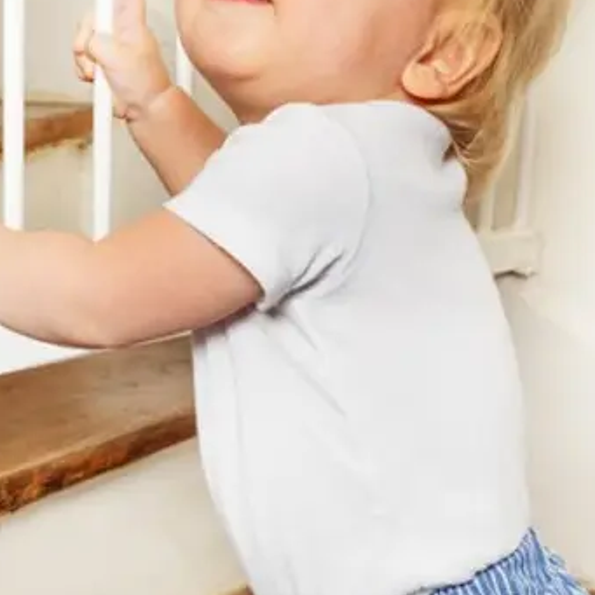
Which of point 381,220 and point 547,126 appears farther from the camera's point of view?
point 547,126

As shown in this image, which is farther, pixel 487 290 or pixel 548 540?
pixel 548 540

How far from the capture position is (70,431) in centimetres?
123

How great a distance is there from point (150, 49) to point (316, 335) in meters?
0.27

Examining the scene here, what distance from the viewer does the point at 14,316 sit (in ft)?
2.73

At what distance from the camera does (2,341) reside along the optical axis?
966 millimetres

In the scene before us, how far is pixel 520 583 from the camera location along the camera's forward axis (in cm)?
94

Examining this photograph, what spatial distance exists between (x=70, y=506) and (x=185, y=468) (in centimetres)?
15

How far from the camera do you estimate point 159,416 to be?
1265 mm

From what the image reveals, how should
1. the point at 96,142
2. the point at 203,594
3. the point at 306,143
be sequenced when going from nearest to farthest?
the point at 306,143, the point at 96,142, the point at 203,594

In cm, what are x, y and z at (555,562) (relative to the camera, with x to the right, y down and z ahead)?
(18, 18, 100)

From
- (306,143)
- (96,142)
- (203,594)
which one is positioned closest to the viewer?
(306,143)

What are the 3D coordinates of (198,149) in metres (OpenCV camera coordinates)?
(-0.07, -0.11, 1.03)

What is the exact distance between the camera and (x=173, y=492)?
1.32 m

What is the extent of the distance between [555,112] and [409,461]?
0.61 metres

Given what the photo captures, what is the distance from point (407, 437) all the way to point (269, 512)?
10 cm

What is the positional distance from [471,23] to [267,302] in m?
0.23

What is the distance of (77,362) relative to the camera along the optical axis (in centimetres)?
145

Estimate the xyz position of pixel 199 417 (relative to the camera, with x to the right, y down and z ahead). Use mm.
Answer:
(-68, 83, 969)

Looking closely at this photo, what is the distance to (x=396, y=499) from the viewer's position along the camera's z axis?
91cm

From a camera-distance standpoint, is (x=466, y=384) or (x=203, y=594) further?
(x=203, y=594)

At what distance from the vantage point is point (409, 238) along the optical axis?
0.90 metres

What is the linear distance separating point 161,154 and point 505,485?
0.34 meters
